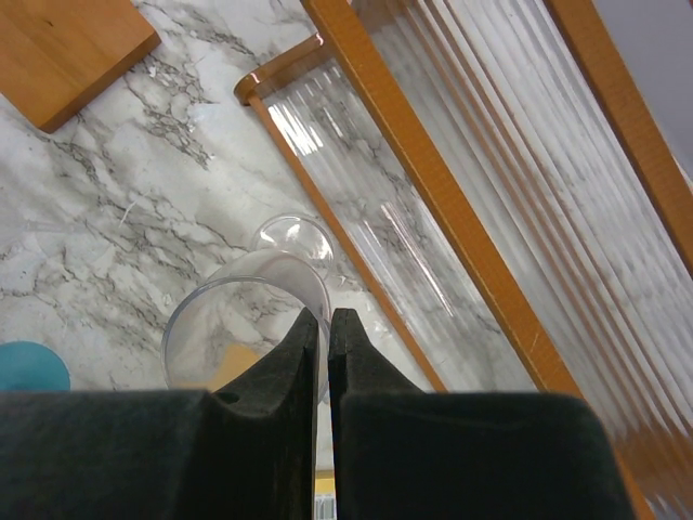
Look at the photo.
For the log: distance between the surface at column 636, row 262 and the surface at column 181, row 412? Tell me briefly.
It's about 502mm.
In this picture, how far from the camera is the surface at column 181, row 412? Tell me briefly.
Its depth is about 33mm.
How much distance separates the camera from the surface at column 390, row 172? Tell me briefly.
It's 390mm away.
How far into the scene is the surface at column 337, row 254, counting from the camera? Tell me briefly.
That's 385mm.
